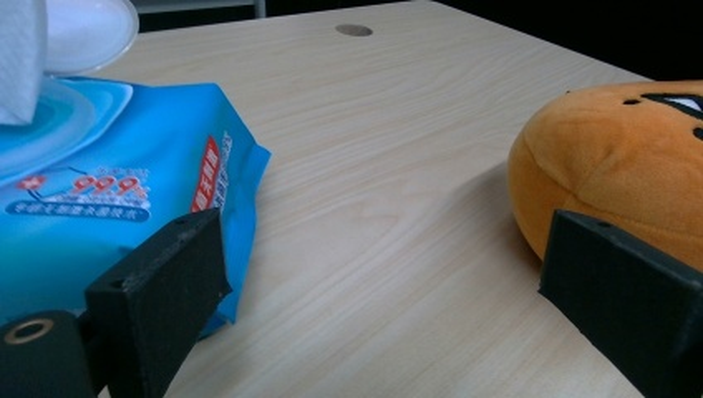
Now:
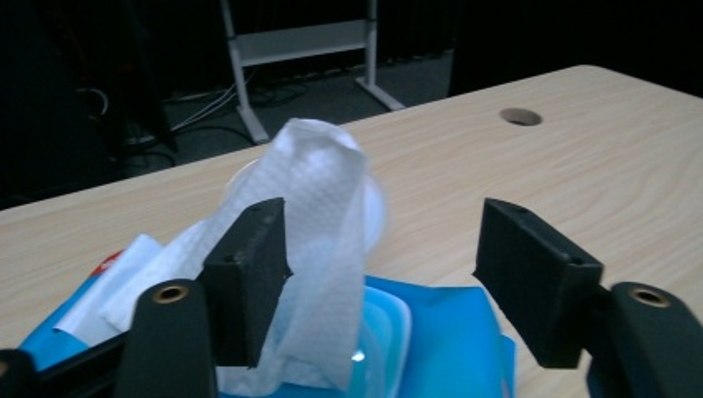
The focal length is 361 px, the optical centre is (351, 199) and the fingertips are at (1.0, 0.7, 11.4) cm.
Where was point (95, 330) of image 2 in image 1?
out of view
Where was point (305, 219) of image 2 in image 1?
out of view
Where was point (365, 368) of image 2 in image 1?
[67, 118]
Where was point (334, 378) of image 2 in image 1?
[17, 111]
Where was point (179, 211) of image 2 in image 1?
out of view
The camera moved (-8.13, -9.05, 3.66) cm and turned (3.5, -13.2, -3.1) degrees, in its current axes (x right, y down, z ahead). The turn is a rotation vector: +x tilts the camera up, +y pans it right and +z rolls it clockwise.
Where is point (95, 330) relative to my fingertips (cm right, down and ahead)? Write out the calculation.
Match in image 1: out of view, so can't triangulate
Depth ≈ 14.6 cm
Right of the camera ≈ -10.5 cm
Down from the camera ≈ 5.4 cm
From the fingertips = (right, down, depth) - fingertips = (-10.5, 5.4, 14.6) - (1.0, 0.7, 11.4) = (-11.5, 4.7, 3.2) cm
Between the fingers? no
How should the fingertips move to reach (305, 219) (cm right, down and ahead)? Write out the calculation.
Match in image 1: out of view, so can't triangulate
Depth ≈ 11.2 cm
Right of the camera = (x - centre x) × depth / focal length = (305 - 351) × 11.2 / 361 = -1.4 cm
Down from the camera = (y - centre y) × depth / focal length = (219 - 199) × 11.2 / 361 = 0.6 cm
From the fingertips = (right, down, depth) - fingertips = (-1.4, 0.6, 11.2) - (1.0, 0.7, 11.4) = (-2.4, -0.1, -0.2) cm
Between the fingers? maybe
